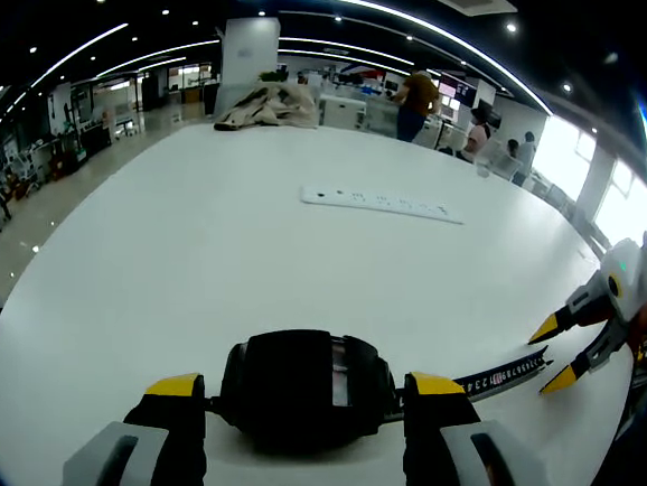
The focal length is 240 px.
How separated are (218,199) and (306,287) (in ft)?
0.655

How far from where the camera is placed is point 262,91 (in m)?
0.873

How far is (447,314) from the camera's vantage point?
21.7 centimetres

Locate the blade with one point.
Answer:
[505, 376]

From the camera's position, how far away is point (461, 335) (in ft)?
0.646

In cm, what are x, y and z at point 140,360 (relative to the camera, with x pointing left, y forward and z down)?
(14.5, 12.9, 8.9)

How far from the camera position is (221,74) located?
4.137 metres

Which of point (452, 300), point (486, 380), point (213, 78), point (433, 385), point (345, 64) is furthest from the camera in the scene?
point (345, 64)

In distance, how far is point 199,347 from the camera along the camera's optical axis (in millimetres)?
153

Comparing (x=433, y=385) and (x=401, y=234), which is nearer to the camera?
(x=433, y=385)

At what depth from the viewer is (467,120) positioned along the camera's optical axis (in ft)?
9.625

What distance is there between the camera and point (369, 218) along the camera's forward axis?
33.5 cm

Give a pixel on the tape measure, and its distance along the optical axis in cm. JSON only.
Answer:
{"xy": [308, 390], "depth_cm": 6.9}

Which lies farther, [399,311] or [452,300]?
[452,300]

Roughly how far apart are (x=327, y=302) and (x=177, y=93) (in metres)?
6.639

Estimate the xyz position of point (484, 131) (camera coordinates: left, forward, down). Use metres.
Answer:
(-1.917, 2.132, -1.373)

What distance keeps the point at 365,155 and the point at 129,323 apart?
60.9 cm

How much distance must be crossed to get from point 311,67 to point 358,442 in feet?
22.452

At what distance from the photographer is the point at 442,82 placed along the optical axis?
2.682 metres
